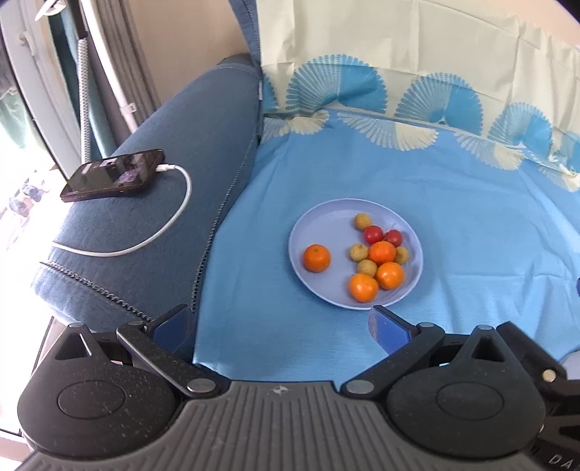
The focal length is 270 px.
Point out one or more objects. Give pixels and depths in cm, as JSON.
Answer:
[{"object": "blue sheet", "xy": [471, 232], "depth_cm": 39.4}, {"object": "charging phone", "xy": [112, 175], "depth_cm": 28.2}, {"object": "armrest", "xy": [174, 144], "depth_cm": 34.6}, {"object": "pale blue plate", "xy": [319, 225], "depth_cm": 41.4}]

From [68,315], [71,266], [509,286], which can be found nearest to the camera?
[68,315]

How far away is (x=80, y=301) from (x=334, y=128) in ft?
1.974

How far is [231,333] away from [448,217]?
16.10 inches

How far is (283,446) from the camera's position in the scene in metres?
0.038

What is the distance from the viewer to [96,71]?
501 millimetres

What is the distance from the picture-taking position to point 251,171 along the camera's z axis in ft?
1.730

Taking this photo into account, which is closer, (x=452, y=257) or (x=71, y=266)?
(x=71, y=266)

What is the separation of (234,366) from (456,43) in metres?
0.814

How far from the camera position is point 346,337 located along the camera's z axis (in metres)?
0.312

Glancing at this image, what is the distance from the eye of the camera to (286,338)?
0.315m

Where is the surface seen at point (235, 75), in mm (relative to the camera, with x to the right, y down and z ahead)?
(-112, -393, 543)

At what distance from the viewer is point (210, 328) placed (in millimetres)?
289

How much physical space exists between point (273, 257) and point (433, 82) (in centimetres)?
58.4

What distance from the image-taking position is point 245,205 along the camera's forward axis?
0.436m

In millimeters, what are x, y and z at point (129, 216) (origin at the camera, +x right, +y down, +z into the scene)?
(-168, -28, 262)

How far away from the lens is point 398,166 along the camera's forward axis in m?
0.507

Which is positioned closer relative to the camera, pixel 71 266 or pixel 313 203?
pixel 71 266
